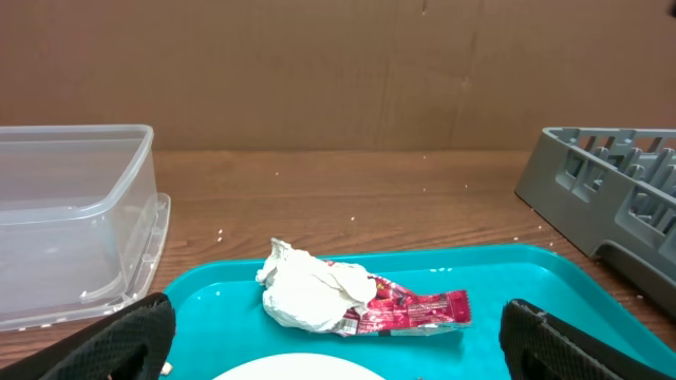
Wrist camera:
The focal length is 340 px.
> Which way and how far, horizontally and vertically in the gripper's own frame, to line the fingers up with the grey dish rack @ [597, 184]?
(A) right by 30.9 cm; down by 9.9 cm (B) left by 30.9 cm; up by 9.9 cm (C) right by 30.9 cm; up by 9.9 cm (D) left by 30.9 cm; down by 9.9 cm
A
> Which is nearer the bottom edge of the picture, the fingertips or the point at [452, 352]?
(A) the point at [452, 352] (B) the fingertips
A
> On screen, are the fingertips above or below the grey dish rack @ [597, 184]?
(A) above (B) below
B
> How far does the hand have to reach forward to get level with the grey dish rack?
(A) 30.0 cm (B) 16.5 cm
A
